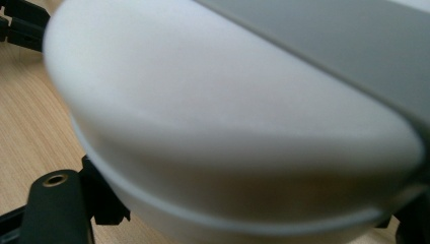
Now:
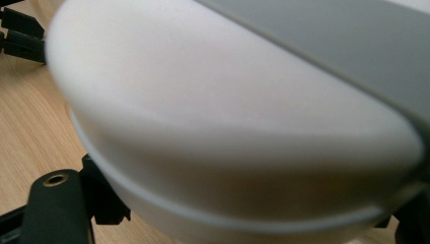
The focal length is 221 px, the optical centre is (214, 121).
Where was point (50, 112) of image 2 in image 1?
[56, 106]
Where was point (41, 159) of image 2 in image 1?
[47, 156]
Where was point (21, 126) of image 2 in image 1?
[26, 120]
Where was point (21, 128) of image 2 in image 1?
[26, 122]
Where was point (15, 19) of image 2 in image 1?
[19, 7]
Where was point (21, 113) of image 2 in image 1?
[25, 106]
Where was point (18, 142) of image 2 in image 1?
[23, 138]
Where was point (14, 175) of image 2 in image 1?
[19, 173]
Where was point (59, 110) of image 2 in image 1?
[66, 104]
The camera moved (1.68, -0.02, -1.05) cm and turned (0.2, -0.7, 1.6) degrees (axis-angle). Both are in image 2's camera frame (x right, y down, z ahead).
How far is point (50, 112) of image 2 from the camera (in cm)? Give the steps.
Same point in image 1: (56, 106)
Lens distortion: small
Corrected for the turn = (56, 106) rotated by (-0.2, 0.7, -1.6) degrees = (60, 111)
Shift in x = 60 - 50 = 10 px
Pixels from centre = 60 - 214 = -154 px
Depth = (focal length * move right - pixels from centre * move ahead) / shift = (221 * 1.68 - (-154) * (-1.05)) / 10 = (371.28 - 161.7) / 10 = 209.58 / 10 = 21.0 cm
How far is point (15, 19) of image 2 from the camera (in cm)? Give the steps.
Same point in image 1: (19, 7)
Lens distortion: small
Corrected for the turn = (19, 7) rotated by (-0.2, 0.7, -1.6) degrees = (21, 15)
Shift in x = 21 - 15 = 6 px, too small to triangulate
Depth by eye: about 26.2 cm
